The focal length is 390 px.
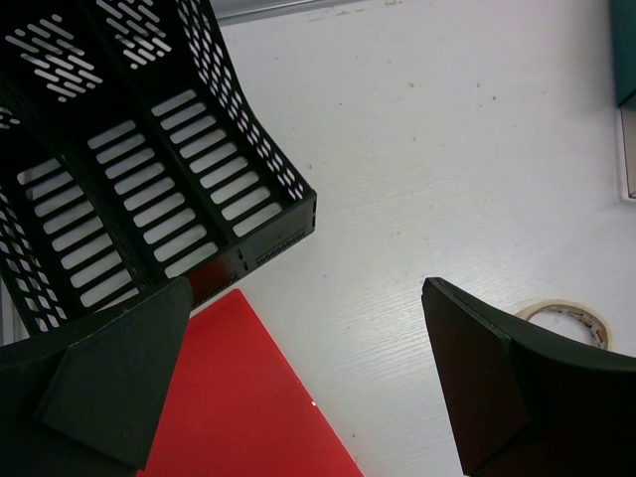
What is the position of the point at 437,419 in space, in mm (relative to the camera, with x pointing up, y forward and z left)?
(-163, 357, -108)

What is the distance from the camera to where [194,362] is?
362 millimetres

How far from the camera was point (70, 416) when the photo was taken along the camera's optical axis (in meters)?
0.079

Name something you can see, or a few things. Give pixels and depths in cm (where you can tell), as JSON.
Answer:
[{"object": "rack", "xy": [150, 198], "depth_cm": 42.3}, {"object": "tape ring", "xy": [560, 307]}, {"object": "red folder", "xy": [248, 397], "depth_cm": 35.3}]

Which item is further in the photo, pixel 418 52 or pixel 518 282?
pixel 418 52

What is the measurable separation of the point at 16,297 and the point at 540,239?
49.2cm

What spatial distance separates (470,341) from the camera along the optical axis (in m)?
0.104

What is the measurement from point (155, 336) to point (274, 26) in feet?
1.675

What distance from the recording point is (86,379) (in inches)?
3.34

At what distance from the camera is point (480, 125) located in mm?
473

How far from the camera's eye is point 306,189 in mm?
347

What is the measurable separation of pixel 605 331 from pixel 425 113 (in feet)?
1.007

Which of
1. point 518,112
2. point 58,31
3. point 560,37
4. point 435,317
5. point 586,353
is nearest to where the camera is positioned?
point 586,353

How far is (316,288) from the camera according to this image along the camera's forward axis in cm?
39.6

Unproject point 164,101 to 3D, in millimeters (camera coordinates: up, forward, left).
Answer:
(171, 465, 189)

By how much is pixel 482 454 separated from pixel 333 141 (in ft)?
1.317

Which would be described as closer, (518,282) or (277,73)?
(518,282)

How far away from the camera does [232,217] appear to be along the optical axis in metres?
0.418
